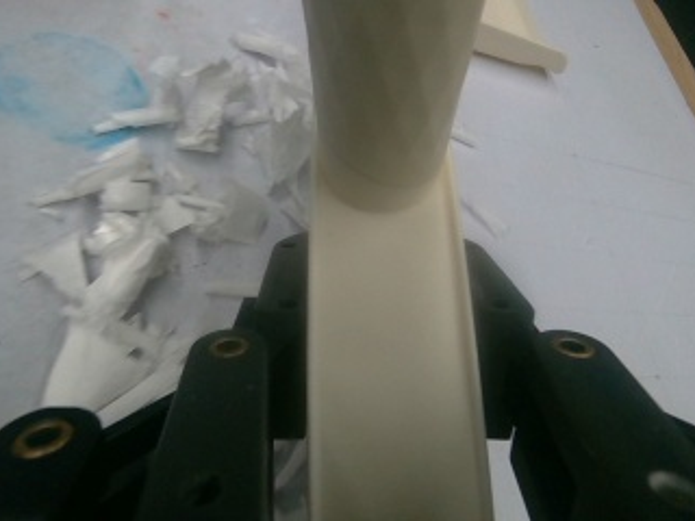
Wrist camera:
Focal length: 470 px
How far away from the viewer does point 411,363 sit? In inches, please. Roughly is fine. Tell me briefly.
The estimated depth of point 411,363 from the camera is 3 inches.
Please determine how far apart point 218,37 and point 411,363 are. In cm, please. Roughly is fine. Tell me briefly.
In the real scene, point 218,37 and point 411,363 are separated by 17 centimetres, point to point.
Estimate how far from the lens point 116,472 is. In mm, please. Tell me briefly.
Along the camera's viewing axis, point 116,472 is 62 millimetres out.
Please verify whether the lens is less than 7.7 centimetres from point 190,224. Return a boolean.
false
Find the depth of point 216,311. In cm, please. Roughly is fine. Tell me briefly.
From where the picture was taken, point 216,311 is about 14 centimetres away.
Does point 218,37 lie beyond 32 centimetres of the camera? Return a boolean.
false
